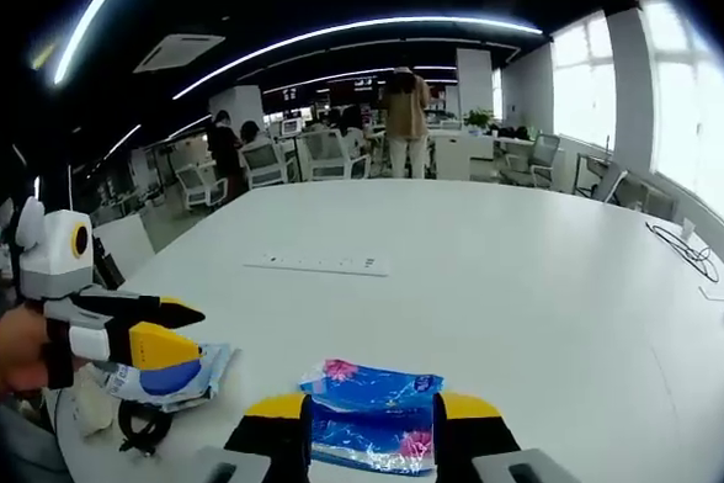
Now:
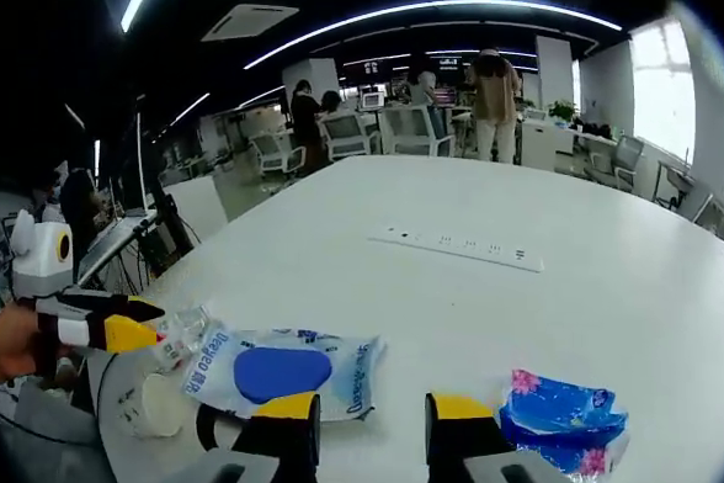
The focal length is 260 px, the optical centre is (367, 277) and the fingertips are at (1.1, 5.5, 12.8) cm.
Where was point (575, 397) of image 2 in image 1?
[393, 382]
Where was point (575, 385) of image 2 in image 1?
[397, 371]
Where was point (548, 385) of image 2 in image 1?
[365, 372]
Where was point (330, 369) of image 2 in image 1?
[199, 368]
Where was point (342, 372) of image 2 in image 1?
[206, 370]
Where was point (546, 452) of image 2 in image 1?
[355, 430]
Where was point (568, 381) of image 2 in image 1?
[389, 368]
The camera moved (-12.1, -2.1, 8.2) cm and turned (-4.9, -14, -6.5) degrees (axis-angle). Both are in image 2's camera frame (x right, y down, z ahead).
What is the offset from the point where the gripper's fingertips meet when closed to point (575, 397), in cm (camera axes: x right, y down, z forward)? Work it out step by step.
Same point in image 1: (393, 382)
Lens distortion: too large to triangulate
Estimated depth ≈ 16.8 cm
Right of the camera ≈ 19.9 cm
Down from the camera ≈ 11.5 cm
From the fingertips = (right, down, depth) - fingertips = (19.9, 11.5, 16.8) - (1.1, 5.5, 12.8) = (18.8, 6.0, 4.0) cm
If I closed now, would that point be between the fingertips? no
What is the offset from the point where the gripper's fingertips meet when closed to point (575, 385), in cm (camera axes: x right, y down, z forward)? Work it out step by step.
Same point in image 1: (397, 371)
Lens distortion: too large to triangulate
Estimated depth ≈ 17.8 cm
Right of the camera ≈ 20.6 cm
Down from the camera ≈ 10.6 cm
From the fingertips = (right, down, depth) - fingertips = (20.6, 10.6, 17.8) - (1.1, 5.5, 12.8) = (19.5, 5.1, 5.0) cm
If I closed now, would that point be between the fingertips? no
